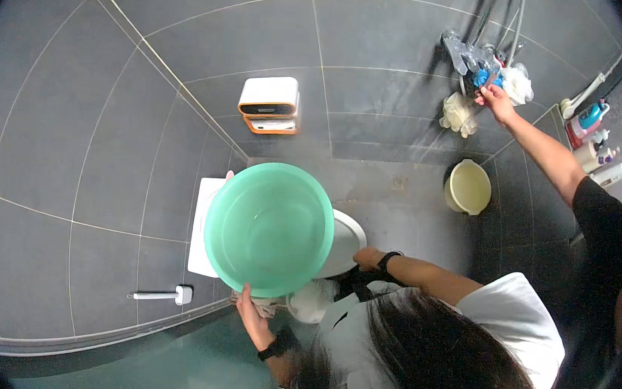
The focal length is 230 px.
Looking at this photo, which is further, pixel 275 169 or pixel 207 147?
pixel 207 147

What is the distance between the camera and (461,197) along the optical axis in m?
1.249

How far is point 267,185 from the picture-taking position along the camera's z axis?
24.99 inches

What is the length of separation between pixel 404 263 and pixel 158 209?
2.803 ft

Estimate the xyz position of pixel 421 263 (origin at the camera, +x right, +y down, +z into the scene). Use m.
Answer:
(0.226, 0.143, 0.426)

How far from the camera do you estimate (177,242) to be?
0.883 m

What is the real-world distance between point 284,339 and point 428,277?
0.330m

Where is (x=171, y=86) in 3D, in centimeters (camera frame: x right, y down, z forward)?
(-58.6, -45.1, 77.2)

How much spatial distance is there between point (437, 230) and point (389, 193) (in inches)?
16.67

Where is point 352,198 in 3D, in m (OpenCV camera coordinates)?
(0.279, 0.026, 1.532)

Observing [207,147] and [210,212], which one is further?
[207,147]

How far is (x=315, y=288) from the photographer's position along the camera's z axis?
1145mm

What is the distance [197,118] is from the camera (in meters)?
0.973

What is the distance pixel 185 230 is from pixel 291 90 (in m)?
0.760

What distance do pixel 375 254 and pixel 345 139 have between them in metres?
0.830

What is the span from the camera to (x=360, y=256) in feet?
2.075

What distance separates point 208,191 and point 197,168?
24.2cm

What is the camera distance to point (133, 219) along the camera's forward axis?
640mm

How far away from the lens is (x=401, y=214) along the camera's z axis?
1471mm

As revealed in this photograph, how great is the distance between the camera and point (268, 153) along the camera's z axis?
1503 millimetres
